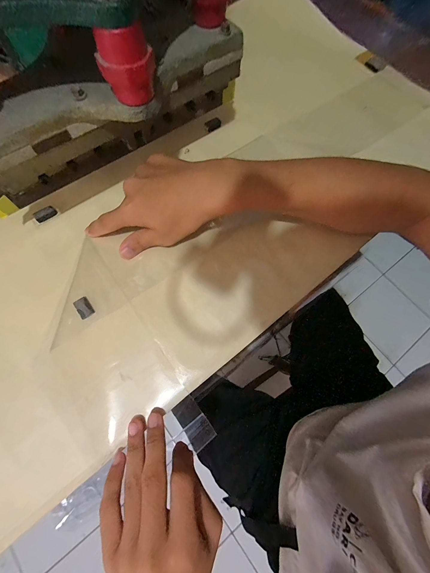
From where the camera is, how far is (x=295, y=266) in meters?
0.297

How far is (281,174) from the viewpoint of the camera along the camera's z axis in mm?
228

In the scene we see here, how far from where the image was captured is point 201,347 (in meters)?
0.257

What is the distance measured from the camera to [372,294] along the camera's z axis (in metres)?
1.258

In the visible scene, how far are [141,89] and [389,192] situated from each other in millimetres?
247

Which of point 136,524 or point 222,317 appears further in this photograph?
point 222,317

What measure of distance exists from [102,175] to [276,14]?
0.468 m

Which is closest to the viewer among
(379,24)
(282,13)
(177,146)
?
(177,146)

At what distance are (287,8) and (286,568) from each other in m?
0.933

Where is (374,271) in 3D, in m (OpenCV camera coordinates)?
(0.825, -0.077, 1.244)

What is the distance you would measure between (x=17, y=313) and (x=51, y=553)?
4.136ft

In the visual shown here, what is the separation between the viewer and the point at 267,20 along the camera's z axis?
1.526 ft

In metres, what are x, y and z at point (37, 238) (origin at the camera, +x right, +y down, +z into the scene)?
(-0.213, -0.058, 0.289)

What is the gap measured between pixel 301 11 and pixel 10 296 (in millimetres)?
656

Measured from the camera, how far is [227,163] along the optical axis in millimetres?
227

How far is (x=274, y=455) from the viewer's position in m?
0.481

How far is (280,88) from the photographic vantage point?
0.551m

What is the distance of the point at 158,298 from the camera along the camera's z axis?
26.7 cm

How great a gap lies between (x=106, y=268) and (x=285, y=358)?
465mm

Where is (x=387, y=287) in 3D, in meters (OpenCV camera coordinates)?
(0.886, 0.004, 1.232)

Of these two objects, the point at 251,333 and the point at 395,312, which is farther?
the point at 395,312

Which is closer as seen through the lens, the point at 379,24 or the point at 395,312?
the point at 379,24

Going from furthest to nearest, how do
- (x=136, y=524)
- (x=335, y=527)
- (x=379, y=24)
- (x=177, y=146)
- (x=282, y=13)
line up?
(x=379, y=24) > (x=282, y=13) > (x=177, y=146) > (x=335, y=527) > (x=136, y=524)
